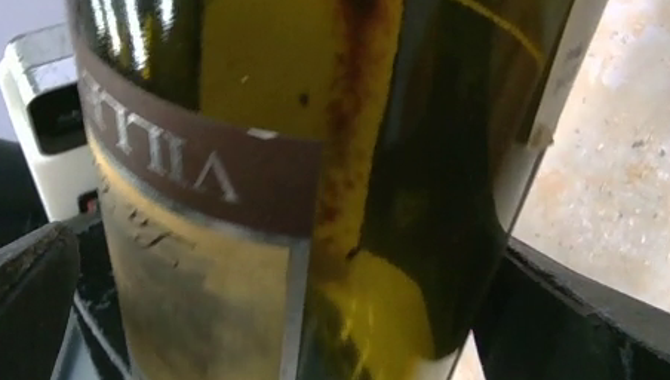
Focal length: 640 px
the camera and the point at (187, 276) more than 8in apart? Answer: Nope
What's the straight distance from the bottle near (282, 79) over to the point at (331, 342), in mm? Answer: 43mm
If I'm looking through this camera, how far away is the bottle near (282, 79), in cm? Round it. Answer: 7cm
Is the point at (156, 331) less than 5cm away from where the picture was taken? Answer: Nope
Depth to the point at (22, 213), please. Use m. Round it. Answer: 0.26m
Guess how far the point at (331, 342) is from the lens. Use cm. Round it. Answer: 9cm
